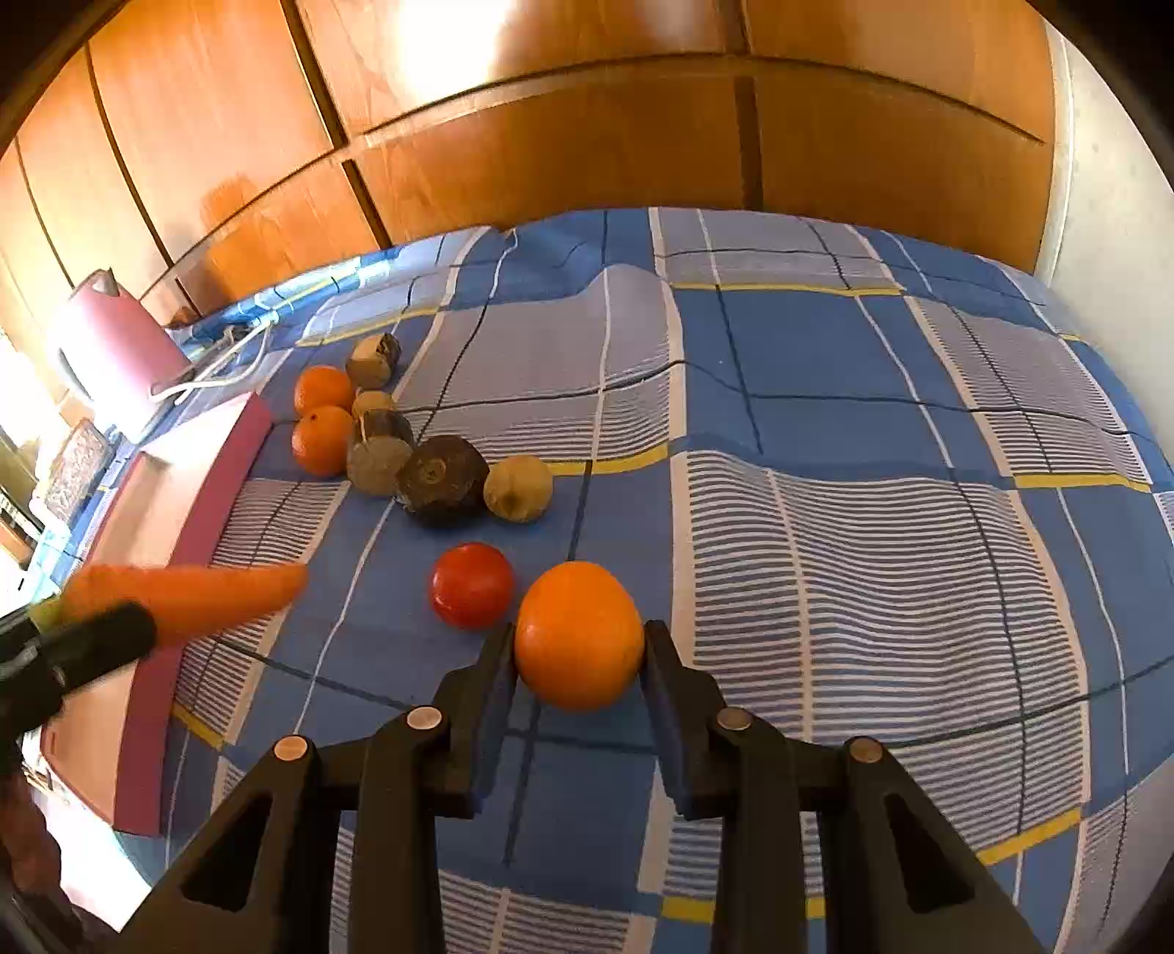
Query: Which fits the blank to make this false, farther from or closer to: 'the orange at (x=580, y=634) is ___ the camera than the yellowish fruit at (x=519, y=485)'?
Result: farther from
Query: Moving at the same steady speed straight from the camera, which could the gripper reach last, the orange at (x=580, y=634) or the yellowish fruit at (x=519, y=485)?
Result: the yellowish fruit
